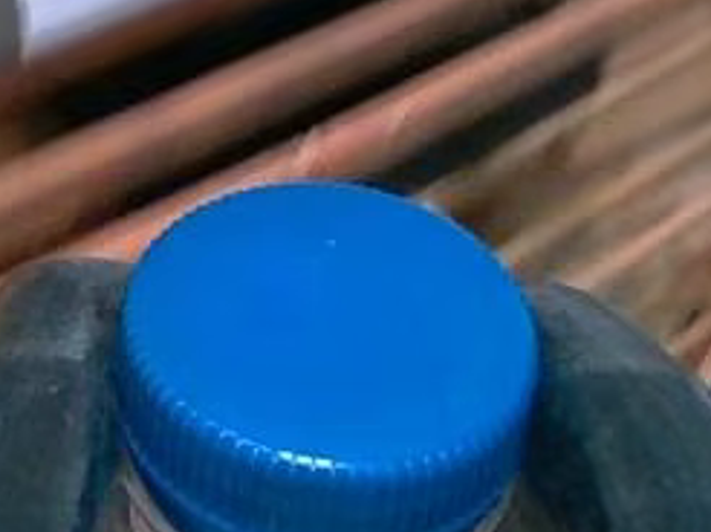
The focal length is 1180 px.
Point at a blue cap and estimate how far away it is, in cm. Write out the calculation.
Pixel: (328, 354)
Edge pixels: (119, 361), (526, 412)
Apparent span = √((526 - 119)² + (412 - 361)²) = 410 px
Physical span ≈ 2.7 cm
Distance from the camera = focal length · physical span / apparent span = 1180 · 2.7 / 410 = 7.8 cm
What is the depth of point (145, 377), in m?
0.077
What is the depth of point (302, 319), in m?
0.081
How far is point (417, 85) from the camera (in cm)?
33.2
